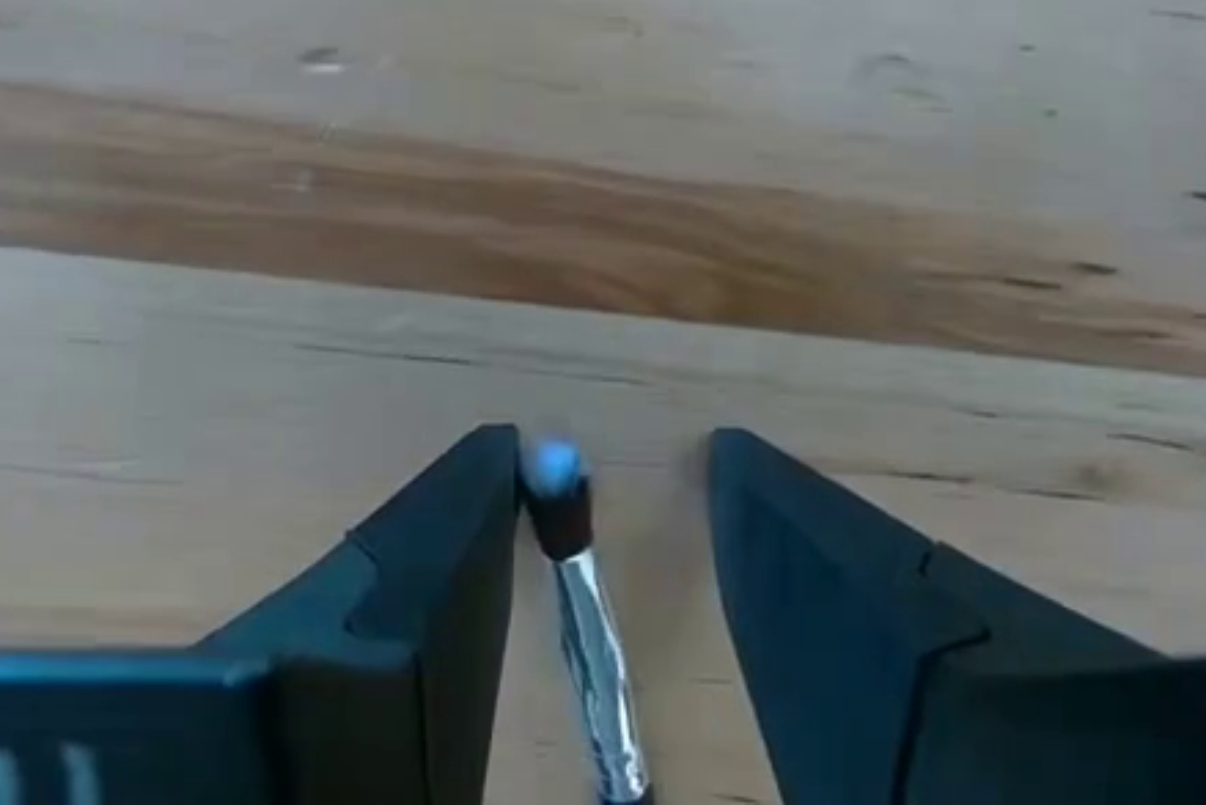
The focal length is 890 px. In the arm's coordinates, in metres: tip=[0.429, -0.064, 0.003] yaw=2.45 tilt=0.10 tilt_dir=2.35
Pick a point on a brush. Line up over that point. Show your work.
Brush: pixel (556, 476)
Going straight down, the gripper lands at: (624, 474)
Gap right in the picture ≈ -0.009 m
Gap up in the picture ≈ 0.003 m
Picture right, in the arm's axes = (cos(yaw), sin(yaw)) = (cos(2.45), sin(2.45)) = (-0.770, 0.638)
Picture up, in the arm's axes = (-sin(yaw), cos(yaw)) = (-0.638, -0.770)
Move = gap right × picture right + gap up × picture up = -0.009 × (-0.770, 0.638) + 0.003 × (-0.638, -0.770) = (0.005, -0.008) m
New position = tip + move = (0.429, -0.064) + (0.005, -0.008) = (0.434, -0.072) m
Distance to move = √(0.005² + (-0.008)²) = 0.009 m
Lined up before the move (within 0.02 m)? 0.009 < 0.02, so yes
